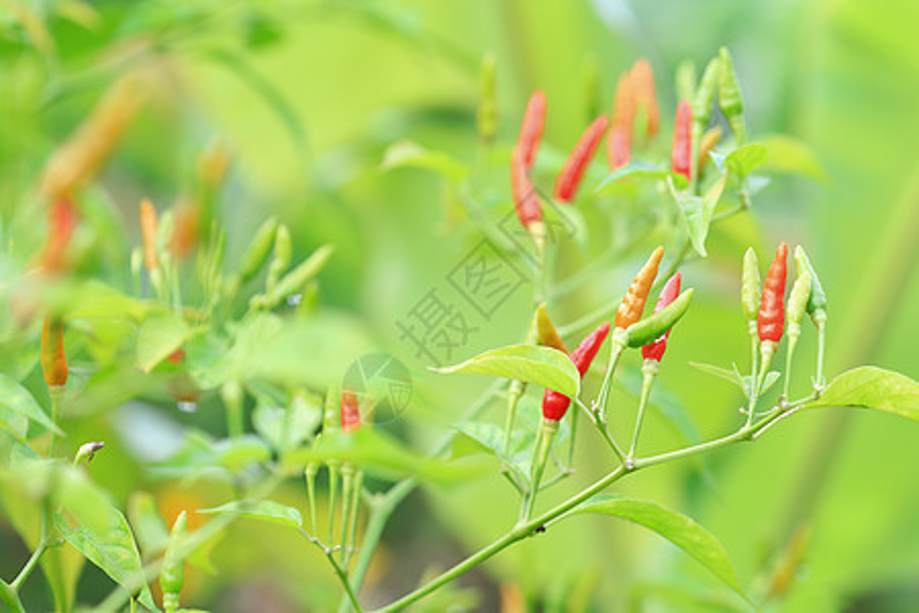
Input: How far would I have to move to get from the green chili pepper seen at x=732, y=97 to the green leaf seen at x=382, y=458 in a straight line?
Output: About 22.4 cm apart.
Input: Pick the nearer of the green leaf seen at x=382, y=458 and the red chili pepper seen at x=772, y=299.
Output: Going with the green leaf.
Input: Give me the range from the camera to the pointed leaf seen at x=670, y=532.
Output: About 47.8 cm from the camera.
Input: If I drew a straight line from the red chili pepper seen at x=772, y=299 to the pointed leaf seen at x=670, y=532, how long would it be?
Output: Estimated: 7.5 cm.
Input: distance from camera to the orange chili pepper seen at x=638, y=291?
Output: It's roughly 47.2 cm from the lens.
